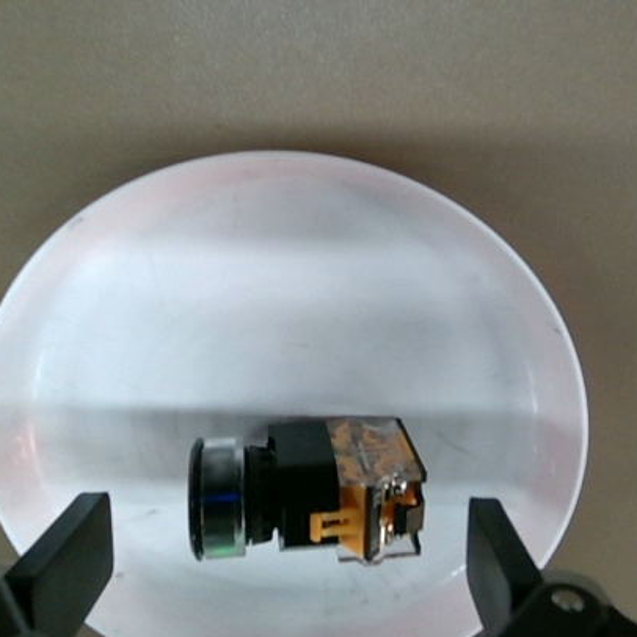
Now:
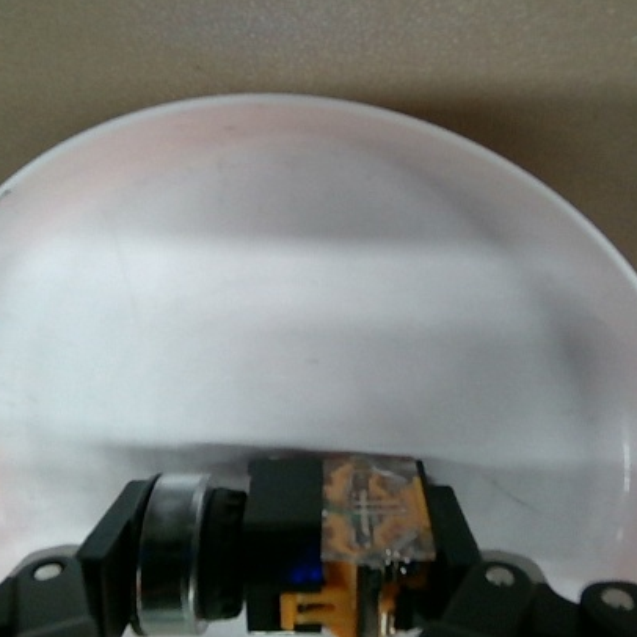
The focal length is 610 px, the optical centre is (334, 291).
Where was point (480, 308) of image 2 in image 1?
[427, 302]
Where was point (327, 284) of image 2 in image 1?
[314, 286]
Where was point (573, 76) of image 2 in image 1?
[489, 137]
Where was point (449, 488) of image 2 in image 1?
[406, 439]
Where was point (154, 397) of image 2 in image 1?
[175, 379]
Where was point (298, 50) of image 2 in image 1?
[295, 115]
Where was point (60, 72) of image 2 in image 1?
[110, 127]
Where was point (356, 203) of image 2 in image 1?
[337, 226]
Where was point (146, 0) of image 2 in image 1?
[181, 76]
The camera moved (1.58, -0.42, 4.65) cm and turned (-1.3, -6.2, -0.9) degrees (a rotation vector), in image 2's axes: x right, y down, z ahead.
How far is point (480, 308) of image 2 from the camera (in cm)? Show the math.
In image 1: (427, 302)
Lens distortion: small
Without the rotation = (427, 302) rotated by (1.3, 6.2, 0.9) degrees = (496, 290)
Disparity in y = 290 − 308 = -18 px
Pixels from centre = 290 − 291 = -1 px
Depth = (focal length × move down − pixels from centre × move ahead) / disparity = (610 × (-0.42) − (-1) × 4.65) / (-18) = (-256.2 − (-4.65)) / (-18) = -251.55 / (-18) = 14.0 cm
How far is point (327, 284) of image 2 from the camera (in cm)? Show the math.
In image 1: (314, 286)
Lens distortion: small
Without the rotation = (314, 286) rotated by (1.3, 6.2, 0.9) degrees = (380, 272)
Disparity in x = 380 − 327 = 53 px
Pixels from centre = 380 − 334 = 46 px
Depth = (focal length × move right − pixels from centre × move ahead) / disparity = (610 × 1.58 − 46 × 4.65) / 53 = (963.8 − 213.9) / 53 = 749.9 / 53 = 14.1 cm
